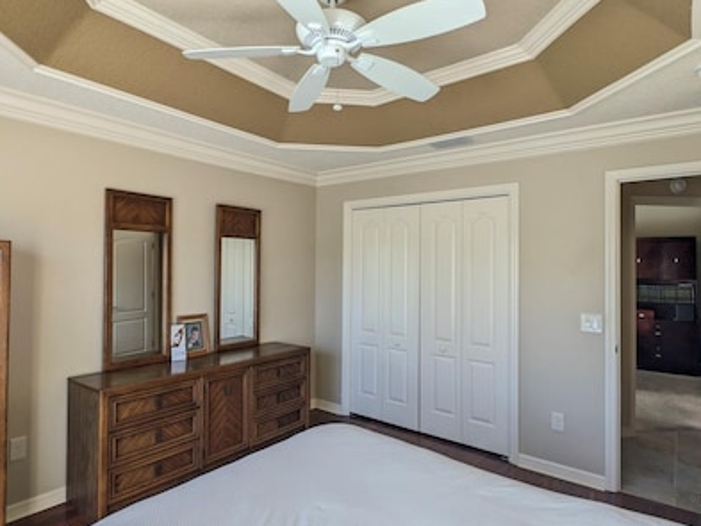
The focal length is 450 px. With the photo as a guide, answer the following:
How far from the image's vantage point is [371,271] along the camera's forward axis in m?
4.25

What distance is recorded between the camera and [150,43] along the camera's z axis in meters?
2.31

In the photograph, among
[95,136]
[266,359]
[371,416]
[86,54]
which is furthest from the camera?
[371,416]

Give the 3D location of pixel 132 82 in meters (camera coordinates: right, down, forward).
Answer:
(-1.23, -1.02, 2.47)

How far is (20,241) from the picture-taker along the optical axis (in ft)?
8.16

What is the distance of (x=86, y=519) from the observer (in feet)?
8.11

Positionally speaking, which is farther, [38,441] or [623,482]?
[623,482]

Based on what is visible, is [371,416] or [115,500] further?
[371,416]

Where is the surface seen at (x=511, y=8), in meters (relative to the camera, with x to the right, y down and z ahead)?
(0.74, -1.19, 2.16)

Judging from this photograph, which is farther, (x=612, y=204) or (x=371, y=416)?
(x=371, y=416)

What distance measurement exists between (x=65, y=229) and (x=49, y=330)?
62cm

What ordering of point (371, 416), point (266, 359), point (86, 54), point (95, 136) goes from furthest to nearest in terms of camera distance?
point (371, 416)
point (266, 359)
point (95, 136)
point (86, 54)

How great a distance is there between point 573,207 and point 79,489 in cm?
362

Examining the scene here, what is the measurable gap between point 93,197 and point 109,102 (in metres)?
0.62

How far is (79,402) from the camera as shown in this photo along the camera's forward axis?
8.43 feet

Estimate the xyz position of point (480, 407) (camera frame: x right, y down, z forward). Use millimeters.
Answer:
(1011, 1138, 3657)

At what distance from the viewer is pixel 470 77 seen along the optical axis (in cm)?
284

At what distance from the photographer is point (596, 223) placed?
3170 millimetres

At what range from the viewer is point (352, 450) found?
210cm

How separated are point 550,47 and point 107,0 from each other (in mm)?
2220

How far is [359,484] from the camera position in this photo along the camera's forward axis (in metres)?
1.80

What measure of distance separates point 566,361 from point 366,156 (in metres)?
2.18

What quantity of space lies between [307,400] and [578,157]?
2780 mm
